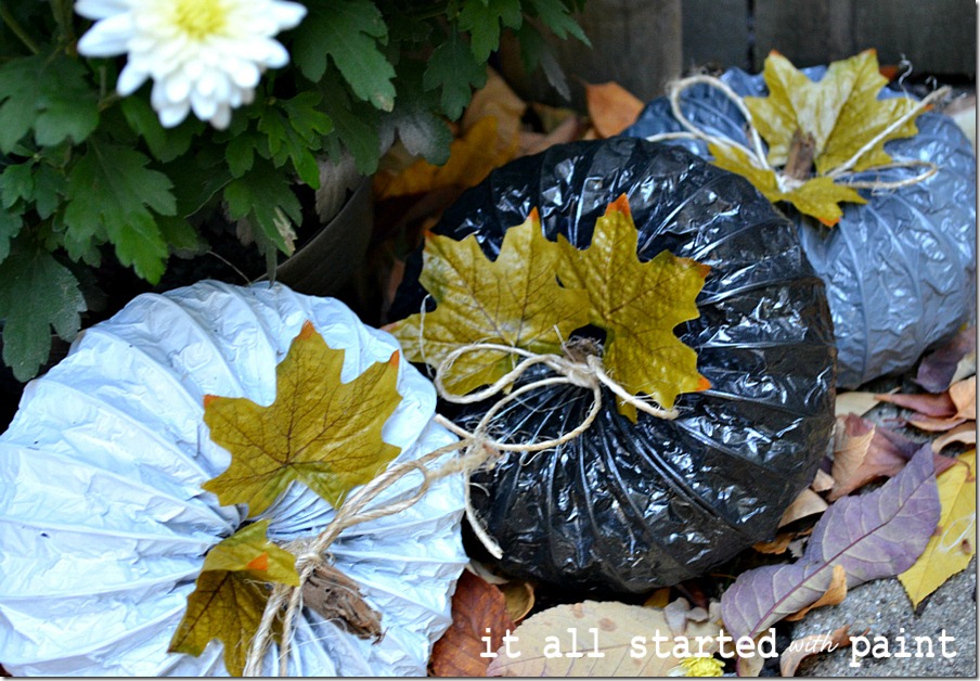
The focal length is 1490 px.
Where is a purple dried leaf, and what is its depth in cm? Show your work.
Position in the image: (845, 544)
Edge pixels: (725, 627), (936, 488)
Apparent span = √((936 - 725)² + (627 - 488)²) = 253 px
Real span ≈ 11.6 cm
Distance = focal length × real span / apparent span = 1490 × 11.6 / 253 = 68.3 cm
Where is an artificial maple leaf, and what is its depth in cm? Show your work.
Position in the image: (639, 308)
Edge pixels: (602, 217), (673, 401)
Apparent span = √((673 - 602)² + (401 - 217)²) = 197 px
Real span ≈ 8.6 cm
Distance = focal length × real span / apparent span = 1490 × 8.6 / 197 = 65.0 cm
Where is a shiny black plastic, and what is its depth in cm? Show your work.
Position in the image: (717, 431)
Edge pixels: (652, 587), (668, 148)
Apparent span = √((668 - 652)² + (587 - 148)²) = 439 px
Real span ≈ 19.6 cm
Distance = focal length × real span / apparent span = 1490 × 19.6 / 439 = 66.5 cm
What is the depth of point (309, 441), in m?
0.622
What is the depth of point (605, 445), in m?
0.659
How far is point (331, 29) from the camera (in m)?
0.583
